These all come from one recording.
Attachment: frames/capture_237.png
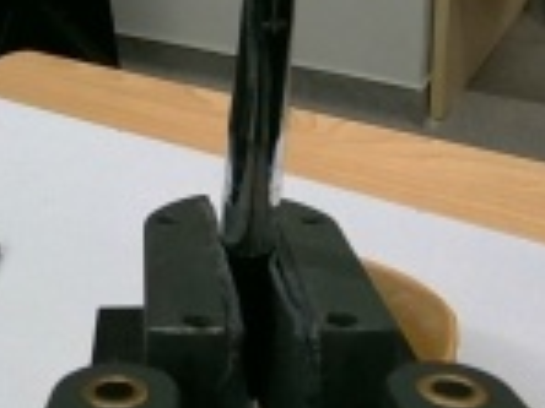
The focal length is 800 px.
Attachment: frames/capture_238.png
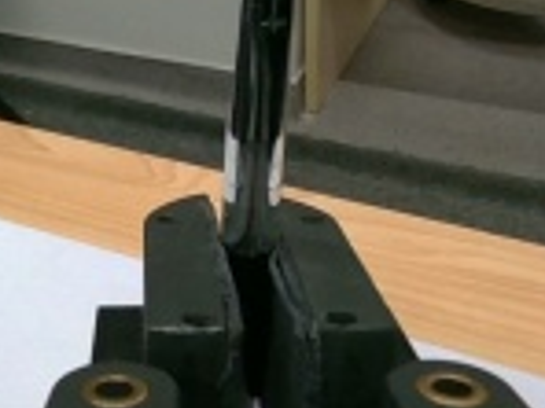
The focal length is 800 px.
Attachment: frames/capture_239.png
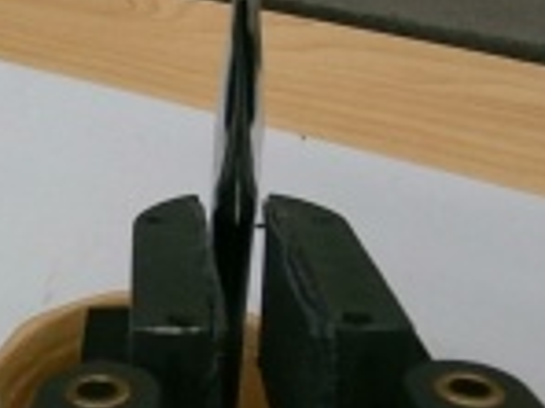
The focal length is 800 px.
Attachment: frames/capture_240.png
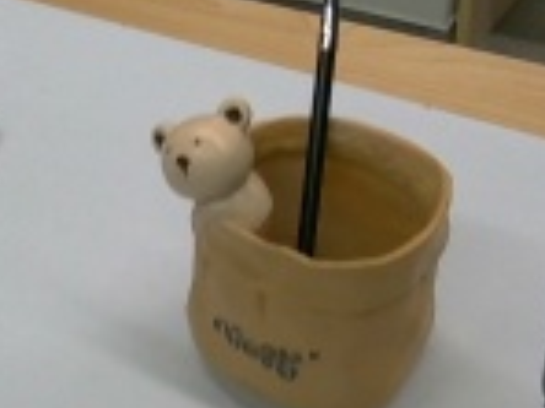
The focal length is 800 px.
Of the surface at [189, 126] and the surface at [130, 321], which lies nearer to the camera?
the surface at [189, 126]
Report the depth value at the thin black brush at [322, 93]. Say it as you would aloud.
twenty-seven centimetres
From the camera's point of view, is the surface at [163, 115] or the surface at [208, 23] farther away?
the surface at [208, 23]
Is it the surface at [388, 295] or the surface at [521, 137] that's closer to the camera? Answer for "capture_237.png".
the surface at [388, 295]
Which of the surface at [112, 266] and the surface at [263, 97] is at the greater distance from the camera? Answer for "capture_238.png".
the surface at [112, 266]
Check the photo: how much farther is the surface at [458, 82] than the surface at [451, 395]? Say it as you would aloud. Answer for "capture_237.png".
one hundred sixty-one centimetres
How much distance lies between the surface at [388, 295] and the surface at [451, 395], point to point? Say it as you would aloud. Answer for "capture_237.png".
twenty-one centimetres
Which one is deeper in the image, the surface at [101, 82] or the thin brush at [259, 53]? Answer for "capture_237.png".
the surface at [101, 82]
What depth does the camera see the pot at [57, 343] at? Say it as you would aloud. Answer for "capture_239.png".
fourteen centimetres
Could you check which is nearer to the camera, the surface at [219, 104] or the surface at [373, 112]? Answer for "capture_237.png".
the surface at [219, 104]
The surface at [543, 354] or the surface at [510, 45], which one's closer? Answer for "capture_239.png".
the surface at [543, 354]
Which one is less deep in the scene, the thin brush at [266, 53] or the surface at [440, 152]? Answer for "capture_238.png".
the thin brush at [266, 53]
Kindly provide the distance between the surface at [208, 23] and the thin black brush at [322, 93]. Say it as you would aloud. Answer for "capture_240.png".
twenty-eight centimetres
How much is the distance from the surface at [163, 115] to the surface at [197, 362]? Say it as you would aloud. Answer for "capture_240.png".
seventeen centimetres
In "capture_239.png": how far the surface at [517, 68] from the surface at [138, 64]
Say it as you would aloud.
sixteen centimetres
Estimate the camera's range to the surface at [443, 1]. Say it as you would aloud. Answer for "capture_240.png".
one hundred fifty-four centimetres
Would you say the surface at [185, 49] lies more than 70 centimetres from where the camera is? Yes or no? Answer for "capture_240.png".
no
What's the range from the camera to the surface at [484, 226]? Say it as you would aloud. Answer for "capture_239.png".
twenty-seven centimetres
